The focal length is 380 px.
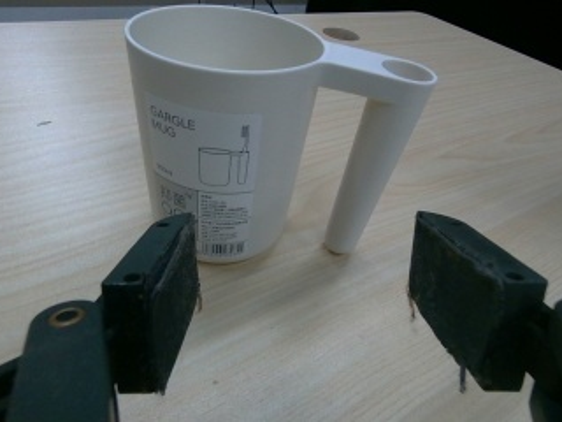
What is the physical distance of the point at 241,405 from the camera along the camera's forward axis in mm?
137

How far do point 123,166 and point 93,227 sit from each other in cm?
5.5

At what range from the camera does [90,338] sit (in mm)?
60

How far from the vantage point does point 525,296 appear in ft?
0.221

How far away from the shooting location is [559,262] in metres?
0.223

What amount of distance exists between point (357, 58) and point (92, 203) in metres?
0.155

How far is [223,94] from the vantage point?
0.403 feet

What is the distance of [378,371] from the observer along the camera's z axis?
0.155 meters

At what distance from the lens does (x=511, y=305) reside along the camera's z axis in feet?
0.222

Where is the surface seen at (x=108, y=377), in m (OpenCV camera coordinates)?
(-0.024, 0.023, 0.053)

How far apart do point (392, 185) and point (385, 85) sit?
5.22 inches

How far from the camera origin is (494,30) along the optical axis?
37.48 inches

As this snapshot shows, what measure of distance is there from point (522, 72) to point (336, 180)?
15.53 inches

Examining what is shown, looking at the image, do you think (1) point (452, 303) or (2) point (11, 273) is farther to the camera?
(2) point (11, 273)

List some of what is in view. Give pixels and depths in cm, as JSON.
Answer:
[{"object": "mug", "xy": [229, 123], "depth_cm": 13.0}]

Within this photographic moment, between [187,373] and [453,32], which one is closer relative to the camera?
[187,373]

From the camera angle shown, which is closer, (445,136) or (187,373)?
(187,373)

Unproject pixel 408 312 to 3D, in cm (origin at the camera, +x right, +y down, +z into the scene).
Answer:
(6.0, 4.7, 18.0)
